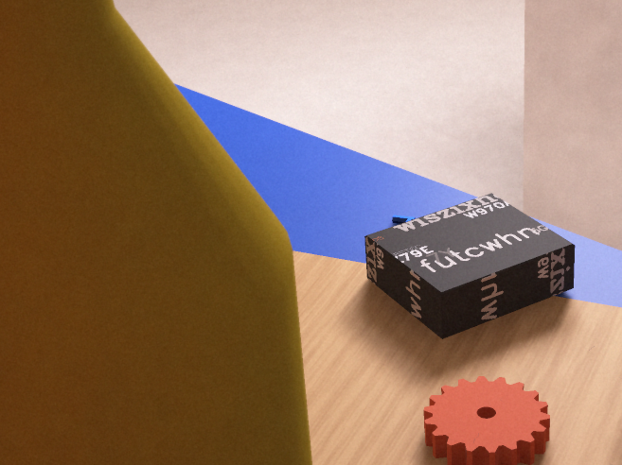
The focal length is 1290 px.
The box at (469, 264) lies at a distance from pixel (509, 90) of about 201.4 cm.
Compared with pixel (245, 219), the gear at (487, 425) is farther from the lens by 31.3 cm.
Taking depth into account, pixel (450, 429) and pixel (257, 322) are 33.5 cm apart.
